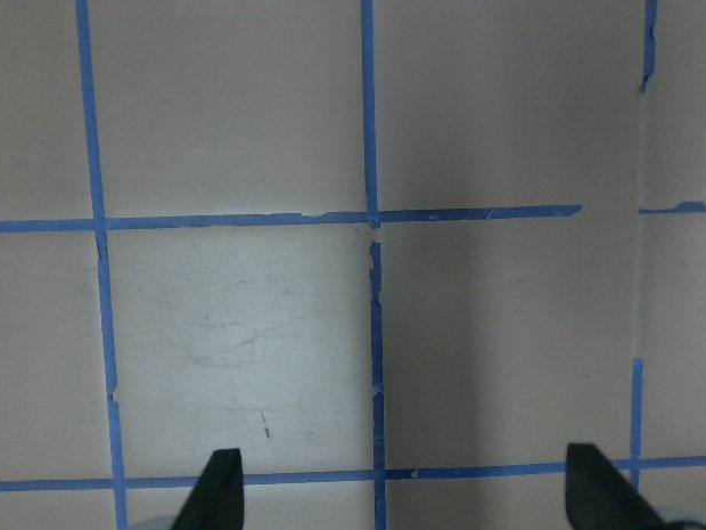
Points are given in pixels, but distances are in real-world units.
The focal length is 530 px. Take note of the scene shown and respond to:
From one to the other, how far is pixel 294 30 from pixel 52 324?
0.337 meters

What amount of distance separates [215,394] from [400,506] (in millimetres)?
203

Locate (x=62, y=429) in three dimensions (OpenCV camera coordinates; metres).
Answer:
(-0.268, 0.151, 0.488)

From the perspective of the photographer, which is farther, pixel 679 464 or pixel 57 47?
pixel 679 464

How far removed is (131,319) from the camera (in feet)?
1.567

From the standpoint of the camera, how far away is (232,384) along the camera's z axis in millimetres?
485

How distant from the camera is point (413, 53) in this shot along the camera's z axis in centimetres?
45.6

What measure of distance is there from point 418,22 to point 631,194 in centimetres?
24.2

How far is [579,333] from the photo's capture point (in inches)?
18.98

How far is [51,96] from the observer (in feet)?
1.499

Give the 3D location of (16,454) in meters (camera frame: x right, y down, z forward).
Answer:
(-0.311, 0.175, 0.490)

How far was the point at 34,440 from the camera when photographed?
0.488 meters

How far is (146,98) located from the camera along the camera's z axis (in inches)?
18.03

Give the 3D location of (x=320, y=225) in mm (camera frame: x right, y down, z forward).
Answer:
(-29, -35, 470)

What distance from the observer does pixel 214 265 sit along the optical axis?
0.473 meters

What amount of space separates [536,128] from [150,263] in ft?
1.188

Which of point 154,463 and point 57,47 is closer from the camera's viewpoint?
point 57,47

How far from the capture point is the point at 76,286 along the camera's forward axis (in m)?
0.474

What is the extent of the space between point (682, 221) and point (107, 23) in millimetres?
533

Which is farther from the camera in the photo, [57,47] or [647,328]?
[647,328]

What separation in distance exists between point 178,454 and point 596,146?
1.544 ft
